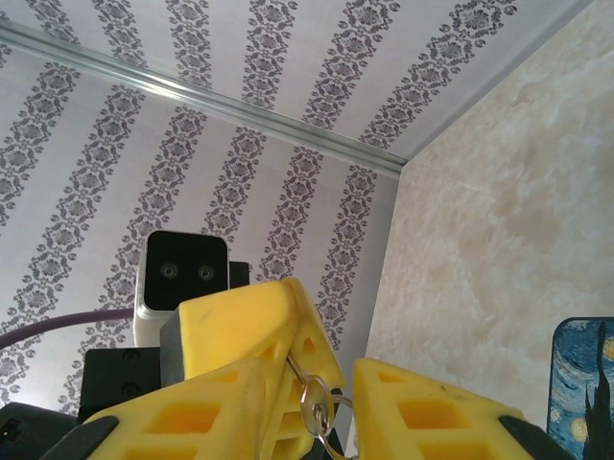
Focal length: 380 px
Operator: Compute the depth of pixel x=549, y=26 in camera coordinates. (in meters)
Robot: about 0.463 metres
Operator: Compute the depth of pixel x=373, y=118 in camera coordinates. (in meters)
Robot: about 0.754 metres
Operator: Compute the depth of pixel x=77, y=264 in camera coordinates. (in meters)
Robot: about 0.701 metres
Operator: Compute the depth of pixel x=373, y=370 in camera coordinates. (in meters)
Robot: about 0.082 metres
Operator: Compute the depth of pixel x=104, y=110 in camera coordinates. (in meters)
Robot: about 0.771 metres
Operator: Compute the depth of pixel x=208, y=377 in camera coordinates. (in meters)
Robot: about 0.080 metres
